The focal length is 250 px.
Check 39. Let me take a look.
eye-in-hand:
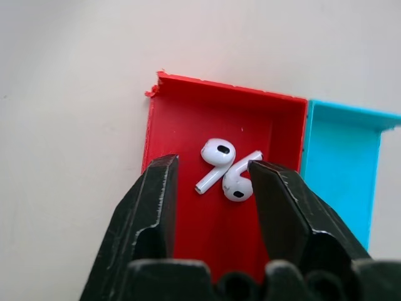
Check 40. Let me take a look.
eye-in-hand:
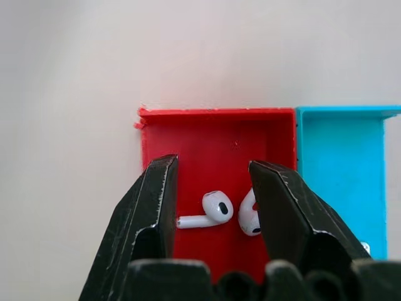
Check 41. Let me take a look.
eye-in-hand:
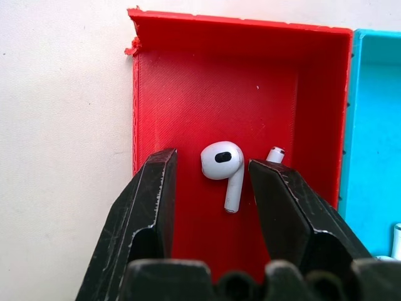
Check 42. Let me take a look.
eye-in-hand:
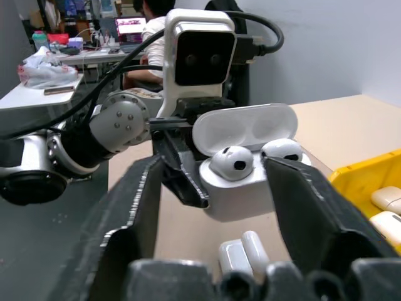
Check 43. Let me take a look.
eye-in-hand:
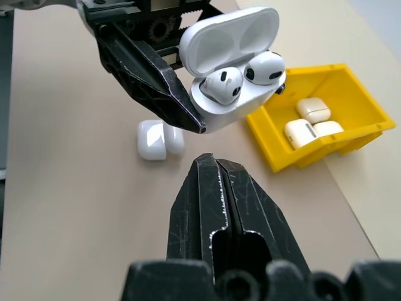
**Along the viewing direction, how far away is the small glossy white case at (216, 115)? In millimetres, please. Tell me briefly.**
Approximately 116 millimeters.

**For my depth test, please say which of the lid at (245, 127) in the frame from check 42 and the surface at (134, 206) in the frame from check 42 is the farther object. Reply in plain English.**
Looks like the lid at (245, 127) in the frame from check 42.

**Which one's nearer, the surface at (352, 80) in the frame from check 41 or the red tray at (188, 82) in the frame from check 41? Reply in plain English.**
The surface at (352, 80) in the frame from check 41, by the look of it.

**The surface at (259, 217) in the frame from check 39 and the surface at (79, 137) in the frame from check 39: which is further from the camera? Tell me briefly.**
Farther: the surface at (79, 137) in the frame from check 39

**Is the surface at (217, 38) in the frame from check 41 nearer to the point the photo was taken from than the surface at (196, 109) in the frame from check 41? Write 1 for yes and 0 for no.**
1

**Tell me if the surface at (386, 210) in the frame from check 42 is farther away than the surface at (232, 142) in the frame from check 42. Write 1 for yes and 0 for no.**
1

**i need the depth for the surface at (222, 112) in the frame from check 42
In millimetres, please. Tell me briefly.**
It's about 133 millimeters away.

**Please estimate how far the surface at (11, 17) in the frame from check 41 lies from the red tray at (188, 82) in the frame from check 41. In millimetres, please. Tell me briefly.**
The distance is about 78 millimeters.

